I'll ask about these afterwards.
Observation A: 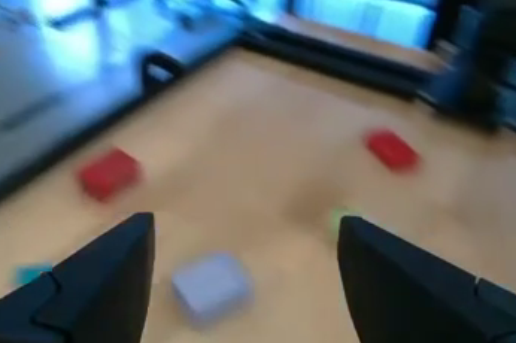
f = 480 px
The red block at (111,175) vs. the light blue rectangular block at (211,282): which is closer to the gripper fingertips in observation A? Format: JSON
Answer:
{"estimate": "light blue rectangular block"}
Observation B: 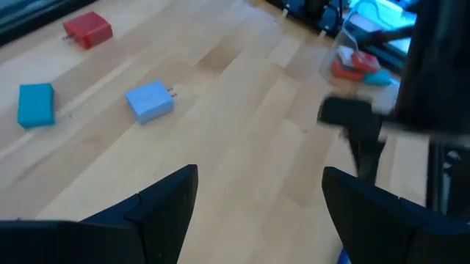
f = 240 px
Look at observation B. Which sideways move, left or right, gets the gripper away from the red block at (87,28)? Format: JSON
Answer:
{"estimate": "right"}
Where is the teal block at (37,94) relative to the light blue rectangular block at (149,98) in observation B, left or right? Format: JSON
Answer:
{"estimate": "left"}
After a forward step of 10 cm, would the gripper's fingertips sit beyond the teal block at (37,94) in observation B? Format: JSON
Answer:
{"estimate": false}
